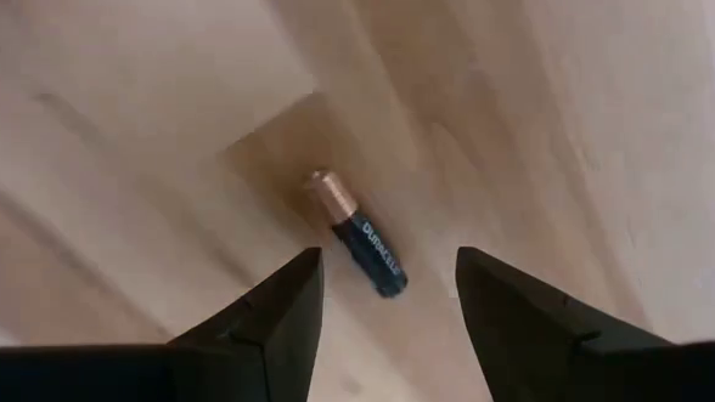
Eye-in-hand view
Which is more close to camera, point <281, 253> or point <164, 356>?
Point <164, 356>.
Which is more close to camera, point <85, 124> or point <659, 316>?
Point <85, 124>.
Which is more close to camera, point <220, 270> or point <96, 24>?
Point <96, 24>.
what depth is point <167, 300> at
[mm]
128 mm.
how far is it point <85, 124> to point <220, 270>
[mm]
54 mm.
